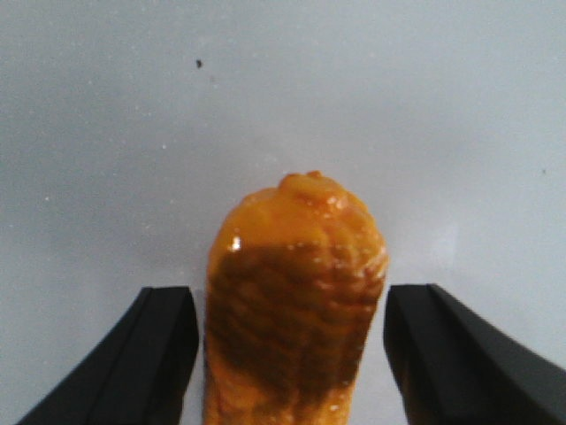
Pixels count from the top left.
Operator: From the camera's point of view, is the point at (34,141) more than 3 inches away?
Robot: Yep.
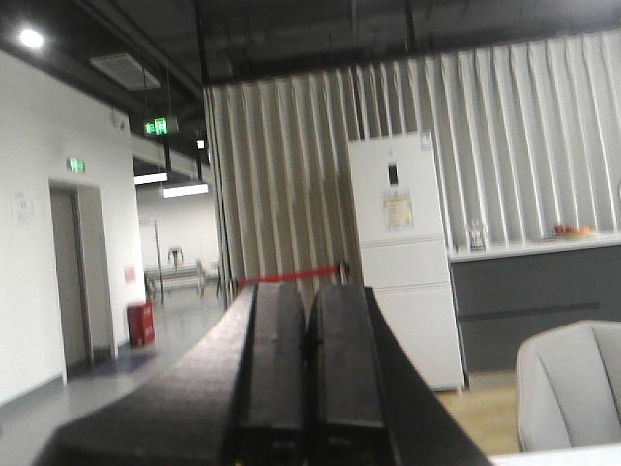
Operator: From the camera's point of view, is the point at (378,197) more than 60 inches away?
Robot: Yep.
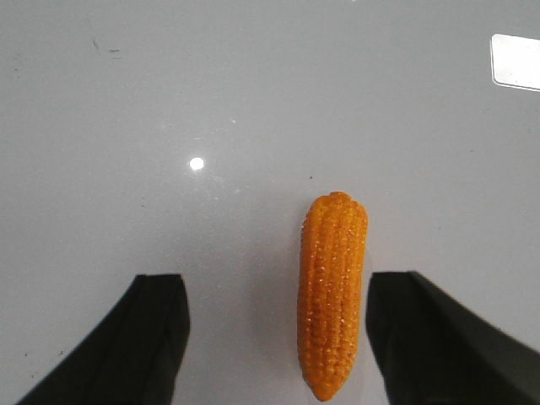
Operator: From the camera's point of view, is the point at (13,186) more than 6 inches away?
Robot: Yep.
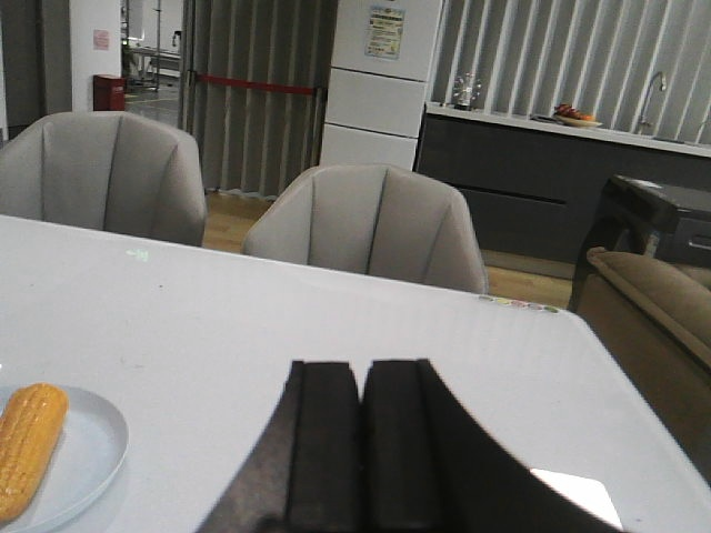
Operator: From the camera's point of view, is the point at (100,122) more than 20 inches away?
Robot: Yep.
